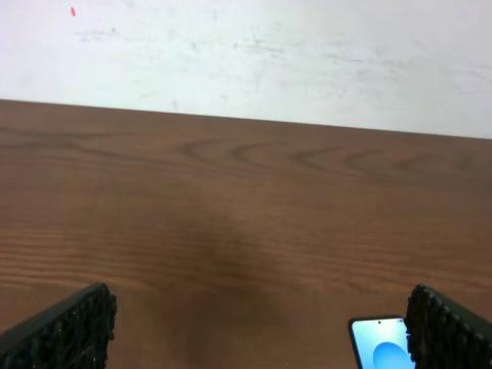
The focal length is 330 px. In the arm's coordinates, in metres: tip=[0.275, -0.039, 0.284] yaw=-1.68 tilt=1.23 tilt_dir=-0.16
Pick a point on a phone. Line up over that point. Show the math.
Phone: at (378, 333)
Spot straight below the gripper: below the picture
Gap right in the picture ~ 0.180 m
Gap up in the picture ~ 0.105 m
Picture right, in the arm's axes = (cos(yaw), sin(yaw)) = (cos(-1.68), sin(-1.68)) = (-0.109, -0.994)
Picture up, in the arm's axes = (-sin(yaw), cos(yaw)) = (0.994, -0.109)
Move = gap right * picture right + gap up * picture up = 0.180 * (-0.109, -0.994) + 0.105 * (0.994, -0.109) = (0.085, -0.190) m
Goal = tip + move = (0.275, -0.039) + (0.085, -0.190) = (0.360, -0.229) m
Distance to move = sqrt(0.085**2 + (-0.190)**2) = 0.208 m
Lined up already (within 0.02 m)? 0.208 >= 0.02, so no
